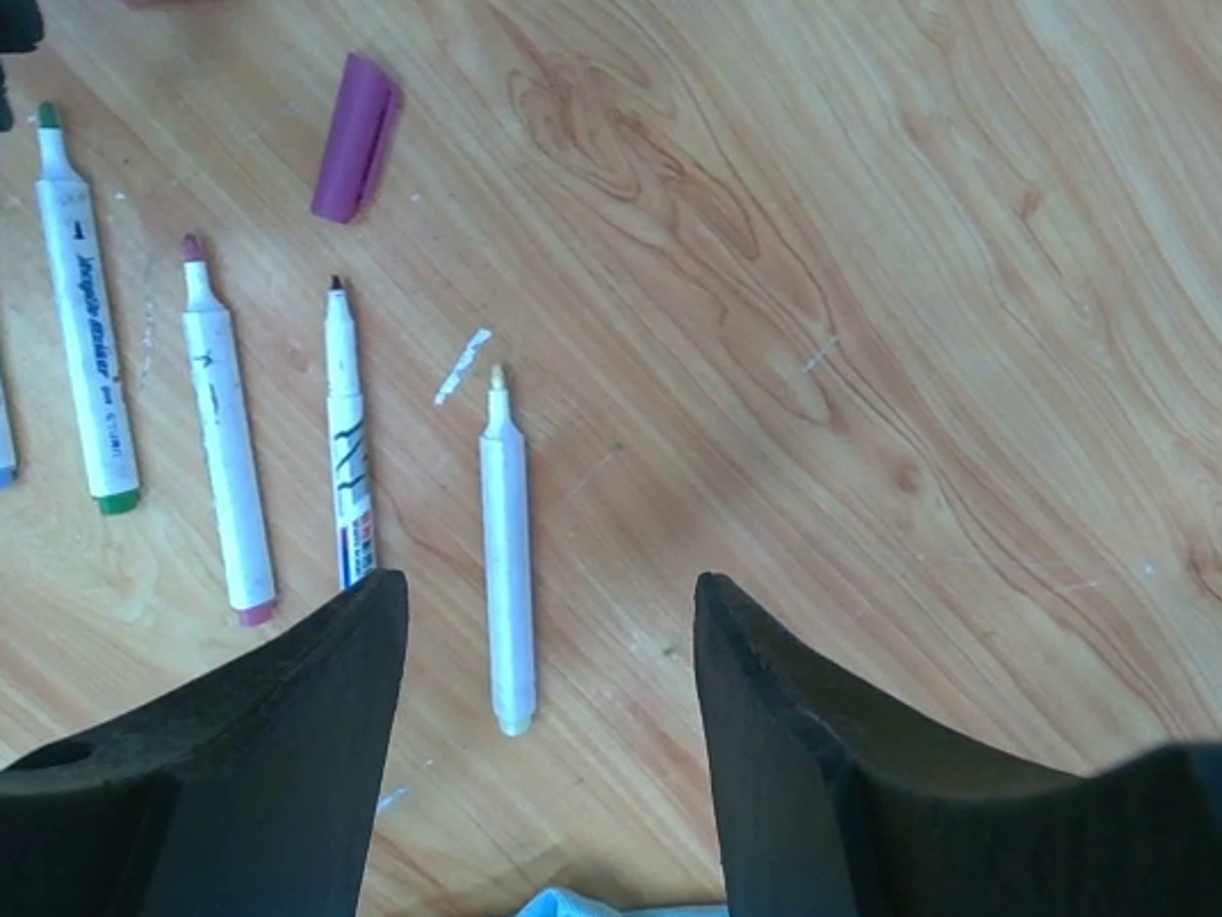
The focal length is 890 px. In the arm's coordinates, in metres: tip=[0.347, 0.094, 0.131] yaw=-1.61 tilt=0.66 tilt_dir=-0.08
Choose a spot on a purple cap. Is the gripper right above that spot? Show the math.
Purple cap: at (368, 103)
Where the gripper would land: (552, 464)
Offset right in the picture ≈ -0.048 m
Offset up in the picture ≈ 0.097 m
Picture right, in the arm's axes = (cos(yaw), sin(yaw)) = (cos(-1.61), sin(-1.61)) = (-0.039, -0.999)
Picture up, in the arm's axes = (-sin(yaw), cos(yaw)) = (0.999, -0.039)
Move = offset right × picture right + offset up × picture up = -0.048 × (-0.039, -0.999) + 0.097 × (0.999, -0.039) = (0.099, 0.044) m
Goal = tip + move = (0.347, 0.094) + (0.099, 0.044) = (0.446, 0.138) m
Length of the move = √(0.099² + 0.044²) = 0.108 m
Lined up (within 0.02 m)? 0.108 ≥ 0.02, so no
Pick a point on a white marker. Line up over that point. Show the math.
White marker: at (206, 320)
Where the gripper would land: (552, 464)
Offset right in the picture ≈ -0.095 m
Offset up in the picture ≈ 0.041 m
Picture right, in the arm's axes = (cos(yaw), sin(yaw)) = (cos(-1.61), sin(-1.61)) = (-0.039, -0.999)
Picture up, in the arm's axes = (-sin(yaw), cos(yaw)) = (0.999, -0.039)
Move = offset right × picture right + offset up × picture up = -0.095 × (-0.039, -0.999) + 0.041 × (0.999, -0.039) = (0.045, 0.093) m
Goal = tip + move = (0.347, 0.094) + (0.045, 0.093) = (0.392, 0.187) m
Length of the move = √(0.045² + 0.093²) = 0.103 m
Lined up already (within 0.02 m)? 0.103 ≥ 0.02, so no
